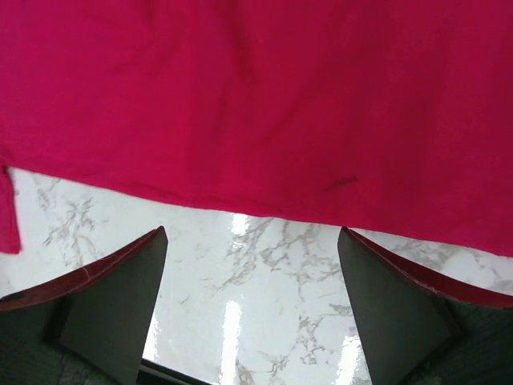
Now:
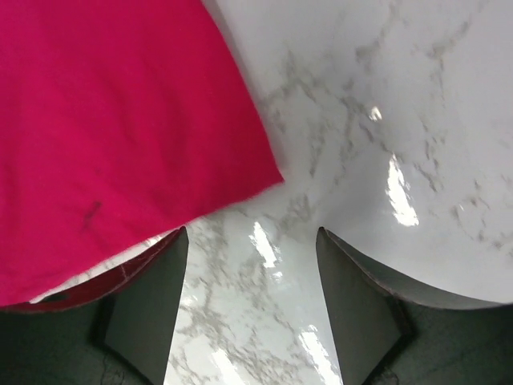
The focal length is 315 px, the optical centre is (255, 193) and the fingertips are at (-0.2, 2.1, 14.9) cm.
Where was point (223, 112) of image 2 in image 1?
out of view
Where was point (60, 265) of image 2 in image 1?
[276, 204]
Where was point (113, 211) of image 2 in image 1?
[365, 191]
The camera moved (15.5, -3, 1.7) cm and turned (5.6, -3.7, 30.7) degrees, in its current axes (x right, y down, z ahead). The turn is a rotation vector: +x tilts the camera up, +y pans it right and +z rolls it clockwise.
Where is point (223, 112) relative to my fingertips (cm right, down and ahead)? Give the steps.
Match in image 1: out of view, so can't triangulate
Depth by eye ≈ 14.3 cm
Right of the camera = (x − centre x) × depth ÷ focal length = (223 − 255) × 14.3 ÷ 315 = -1.5 cm
Down from the camera = (y − centre y) × depth ÷ focal length = (112 − 193) × 14.3 ÷ 315 = -3.7 cm
From the fingertips = (right, down, depth) − fingertips = (-1.5, -3.7, 14.3) − (-0.2, 2.1, 14.9) = (-1.3, -5.8, -0.6) cm
Is that point where the fingertips would close? no
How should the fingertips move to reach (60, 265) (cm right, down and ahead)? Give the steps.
Match in image 1: (276, 204)
Lens distortion: small
Corrected for the turn = (276, 204) rotated by (-5.6, 3.7, -30.7) degrees = (307, 216)
Disparity in x = 307 − 60 = 247 px
Pixels from centre = 307 − 255 = 52 px
Depth = (focal length × move right − pixels from centre × move ahead) ÷ disparity = (315 × 15.5 − 52 × 1.7) ÷ 247 = (4882.5 − 88.4) ÷ 247 = 4794.1 ÷ 247 = 19.4 cm
Right of the camera ≈ -12.2 cm
Down from the camera ≈ 4.5 cm
From the fingertips = (right, down, depth) − fingertips = (-12.2, 4.5, 19.4) − (-0.2, 2.1, 14.9) = (-12.0, 2.4, 4.5) cm
Is that point where the fingertips would close? no
